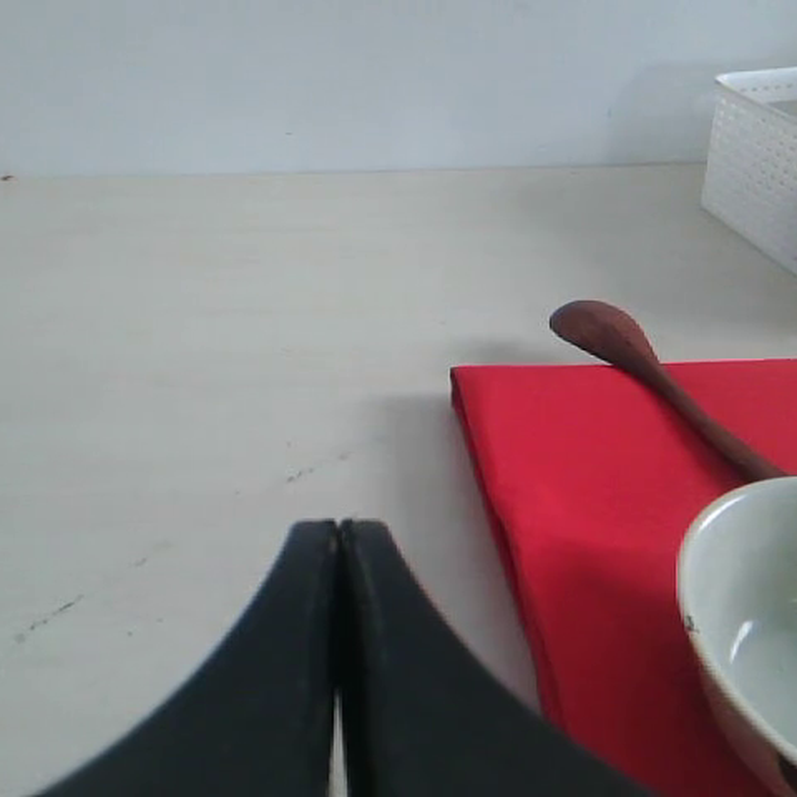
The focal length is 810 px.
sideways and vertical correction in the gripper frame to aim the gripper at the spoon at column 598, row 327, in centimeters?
It's 13.9cm right and 6.5cm down in the gripper's frame.
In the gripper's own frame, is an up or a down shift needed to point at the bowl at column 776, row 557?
For pointing at the bowl at column 776, row 557, the required vertical shift in the end effector's frame is down.
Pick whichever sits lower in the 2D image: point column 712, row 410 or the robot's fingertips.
In the 2D image, the robot's fingertips appear lower than point column 712, row 410.
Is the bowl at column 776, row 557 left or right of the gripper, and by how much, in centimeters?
15.0cm right, approximately.
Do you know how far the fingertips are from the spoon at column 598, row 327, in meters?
My estimate: 0.353m.
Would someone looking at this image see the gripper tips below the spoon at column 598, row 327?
Yes.
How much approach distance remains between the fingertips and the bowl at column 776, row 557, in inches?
About 5.6in.
